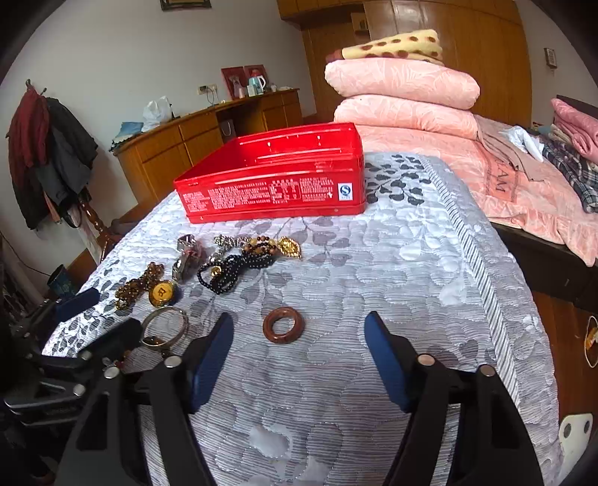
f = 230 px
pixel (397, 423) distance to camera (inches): 3.6
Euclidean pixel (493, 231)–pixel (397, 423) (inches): 9.0
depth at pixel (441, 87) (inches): 21.8
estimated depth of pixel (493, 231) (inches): 7.5
